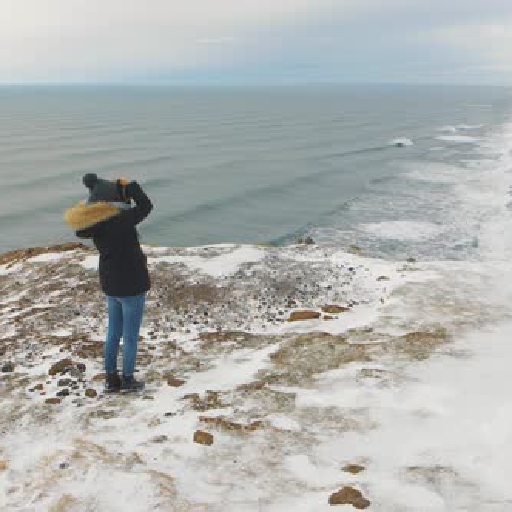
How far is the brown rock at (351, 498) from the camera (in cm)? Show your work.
Edge pixels: (328, 497), (370, 503)
Real span ≈ 38.6 cm
Span in the image = √((370 - 328)² + (503 - 497)²) = 42 px
Focal length ≈ 520 px
Depth = focal length × real span / span in the image = 520 × 38.6 / 42 = 477.9 cm
